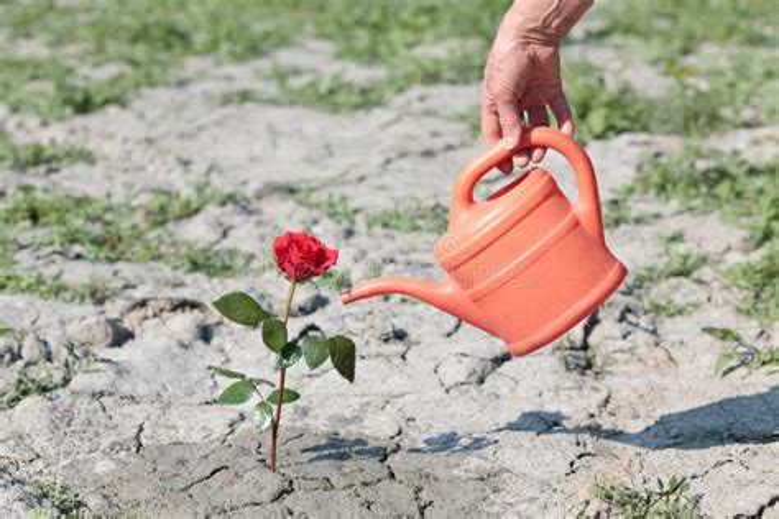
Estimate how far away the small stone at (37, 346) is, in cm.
336.3
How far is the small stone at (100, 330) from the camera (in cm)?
348.8
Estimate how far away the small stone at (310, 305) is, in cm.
369.1
